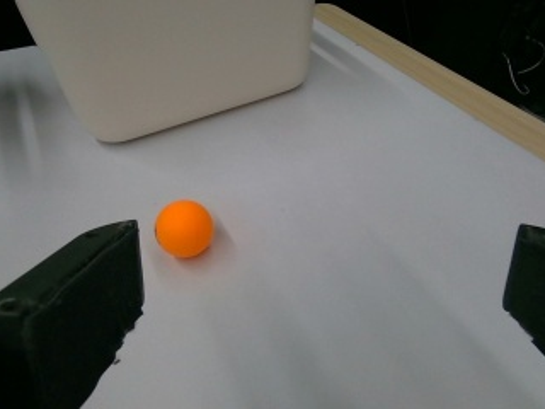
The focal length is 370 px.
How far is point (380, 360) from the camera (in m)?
0.22
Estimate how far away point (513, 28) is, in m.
1.24
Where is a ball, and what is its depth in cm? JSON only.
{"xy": [184, 229], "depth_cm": 24.5}
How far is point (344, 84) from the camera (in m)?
0.43
